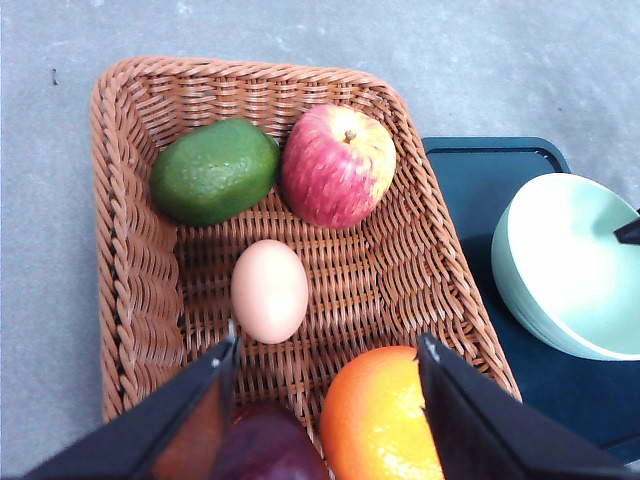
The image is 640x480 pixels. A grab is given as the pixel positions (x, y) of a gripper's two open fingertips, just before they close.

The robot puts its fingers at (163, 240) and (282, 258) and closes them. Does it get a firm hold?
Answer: No

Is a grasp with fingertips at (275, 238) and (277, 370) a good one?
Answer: Yes

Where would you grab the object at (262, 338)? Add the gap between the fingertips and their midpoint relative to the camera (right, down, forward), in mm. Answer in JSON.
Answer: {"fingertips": [[208, 296], [315, 302]], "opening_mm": 64, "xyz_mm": [-41, 36, 271]}

